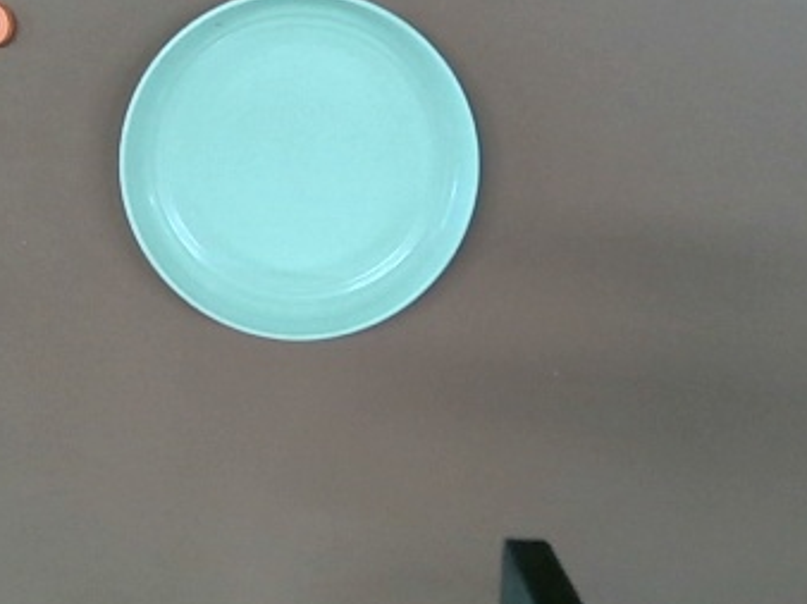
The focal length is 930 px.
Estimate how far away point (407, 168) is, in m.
0.530
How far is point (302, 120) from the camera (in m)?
0.525
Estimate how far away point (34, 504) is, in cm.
59.9
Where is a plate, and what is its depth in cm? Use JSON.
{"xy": [302, 142], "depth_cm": 52.8}
